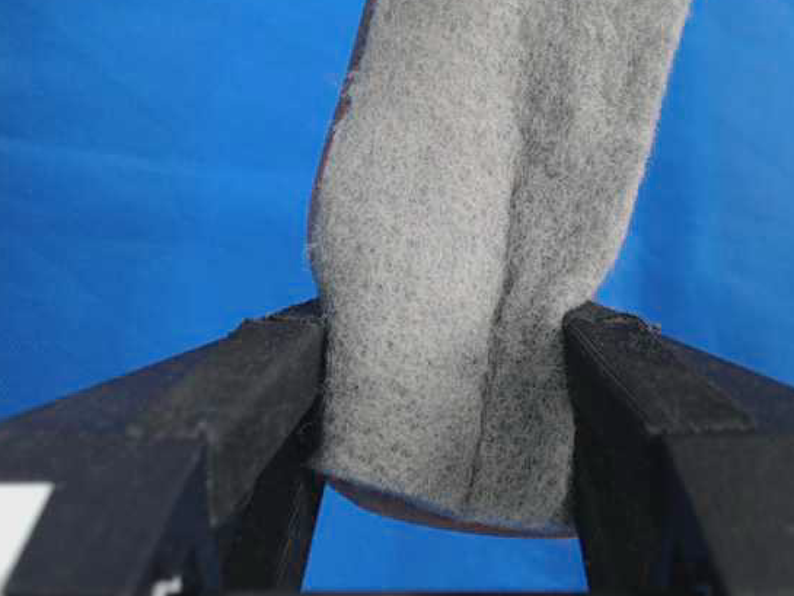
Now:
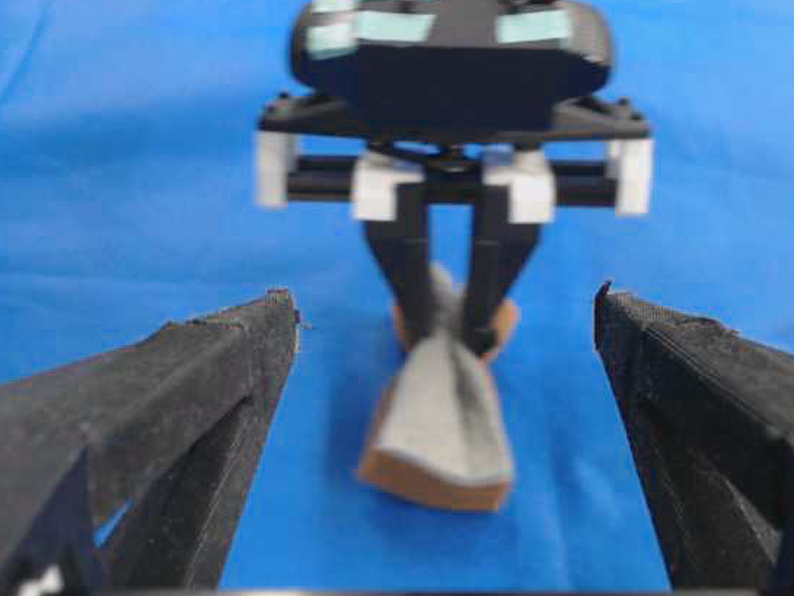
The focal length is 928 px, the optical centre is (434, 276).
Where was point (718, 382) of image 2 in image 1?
on the gripper
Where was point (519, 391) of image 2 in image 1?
hidden
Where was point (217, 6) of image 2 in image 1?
out of view
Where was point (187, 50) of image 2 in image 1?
out of view
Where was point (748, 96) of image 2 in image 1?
out of view
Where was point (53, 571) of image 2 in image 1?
on the gripper
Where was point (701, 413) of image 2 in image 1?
on the gripper
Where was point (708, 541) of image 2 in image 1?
on the gripper
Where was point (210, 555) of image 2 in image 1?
on the gripper
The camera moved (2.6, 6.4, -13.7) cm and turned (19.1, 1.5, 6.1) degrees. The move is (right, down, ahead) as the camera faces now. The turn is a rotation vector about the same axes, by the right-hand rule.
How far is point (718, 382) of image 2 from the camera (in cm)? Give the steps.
Match in image 1: it moves with the camera, so can't triangulate
Depth ≈ 11.0 cm
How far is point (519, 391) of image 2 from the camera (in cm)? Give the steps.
Match in image 1: hidden, so can't triangulate
Depth ≈ 39.7 cm
